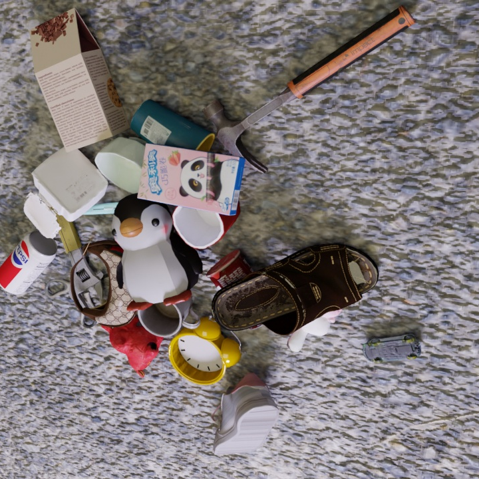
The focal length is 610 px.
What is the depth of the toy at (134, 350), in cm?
117.7
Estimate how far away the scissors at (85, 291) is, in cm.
121.0
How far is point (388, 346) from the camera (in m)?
0.981
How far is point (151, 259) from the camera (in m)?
0.961
